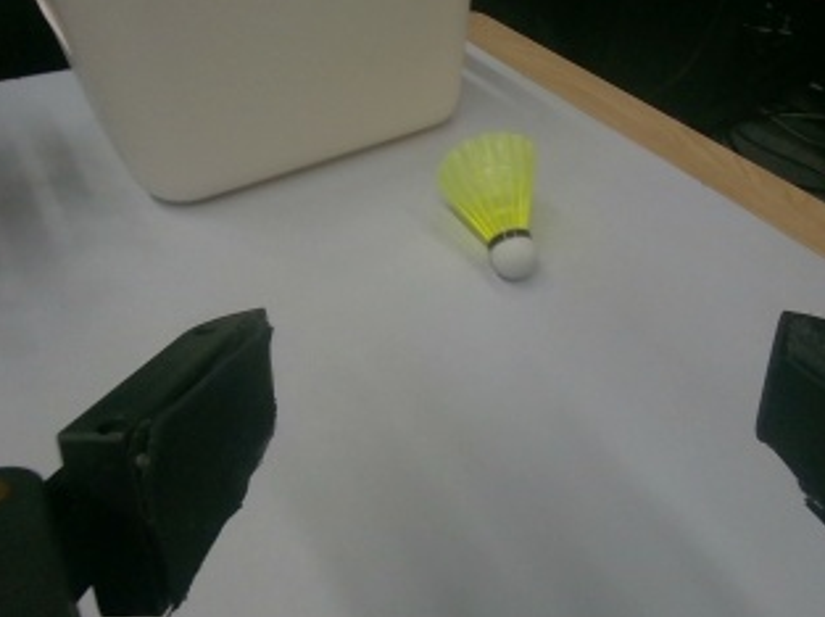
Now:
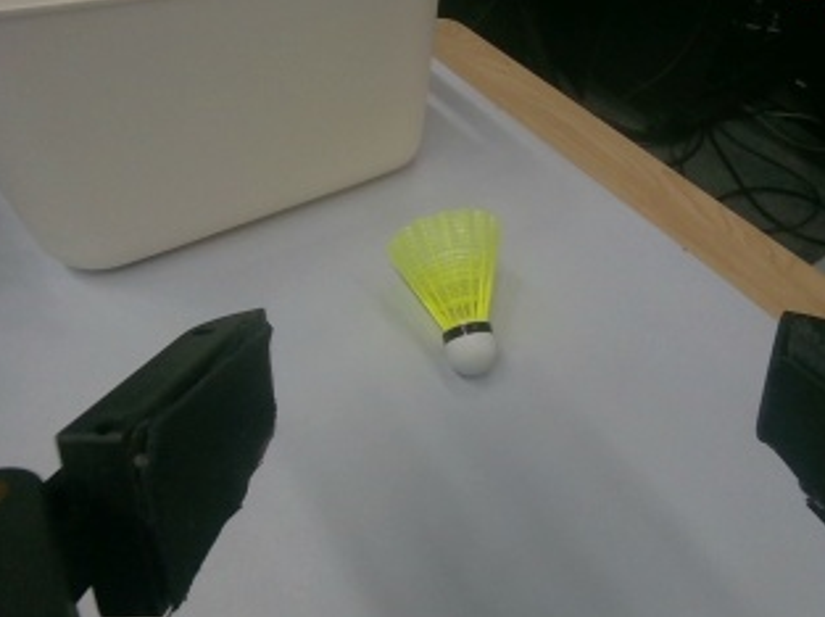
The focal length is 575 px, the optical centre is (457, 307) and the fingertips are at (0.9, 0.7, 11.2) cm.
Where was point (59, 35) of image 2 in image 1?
out of view
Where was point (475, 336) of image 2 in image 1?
[516, 240]
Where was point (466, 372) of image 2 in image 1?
[508, 275]
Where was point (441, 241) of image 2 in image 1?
[484, 159]
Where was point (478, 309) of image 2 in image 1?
[518, 219]
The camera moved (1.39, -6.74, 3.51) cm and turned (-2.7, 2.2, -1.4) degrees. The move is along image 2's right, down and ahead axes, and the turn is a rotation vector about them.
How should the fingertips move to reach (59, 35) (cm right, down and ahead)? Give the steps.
In image 1: out of view, so can't triangulate
Depth by eye ≈ 22.3 cm
Right of the camera ≈ -15.6 cm
Down from the camera ≈ -10.7 cm
Offset = (right, down, depth) - fingertips = (-15.6, -10.7, 22.3) - (0.9, 0.7, 11.2) = (-16.5, -11.4, 11.1) cm
If I closed now, would that point be between the fingertips? no
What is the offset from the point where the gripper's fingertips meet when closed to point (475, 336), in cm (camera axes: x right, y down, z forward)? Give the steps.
In image 1: (516, 240)
Lens distortion: small
Corrected for the turn = (516, 240) rotated by (2.7, -2.2, 1.4) degrees = (496, 214)
Parallax in y = 214 - 336 = -122 px
Pixels from centre = 214 - 307 = -93 px
Depth = (focal length · move down - pixels from centre · move ahead) / parallax = (575 · (-6.74) - (-93) · 3.51) / (-122) = (-3875.5 - (-326.43)) / (-122) = -3549.07 / (-122) = 29.1 cm
Right of the camera = (x - centre x) · depth / focal length = (475 - 457) · 29.1 / 575 = 0.9 cm
Down from the camera = (y - centre y) · depth / focal length = (336 - 307) · 29.1 / 575 = 1.5 cm
Offset = (right, down, depth) - fingertips = (0.9, 1.5, 29.1) - (0.9, 0.7, 11.2) = (0.0, 0.8, 17.9) cm
If I closed now, would that point be between the fingertips? no
